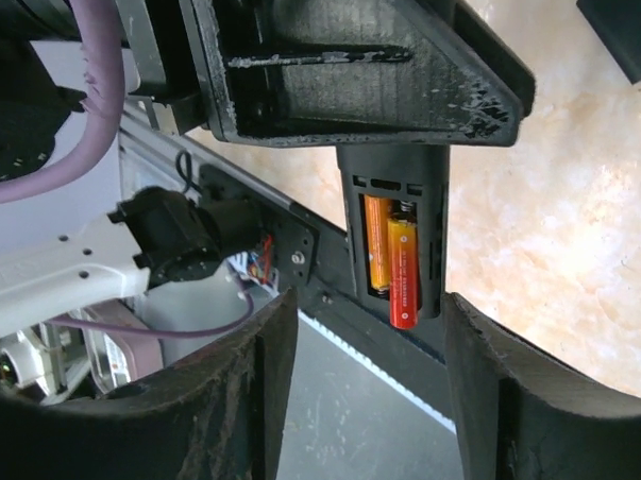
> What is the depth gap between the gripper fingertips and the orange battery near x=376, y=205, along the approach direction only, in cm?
Along the gripper's pointing direction, the orange battery near x=376, y=205 lies ahead of the fingertips by 3.1 centimetres.
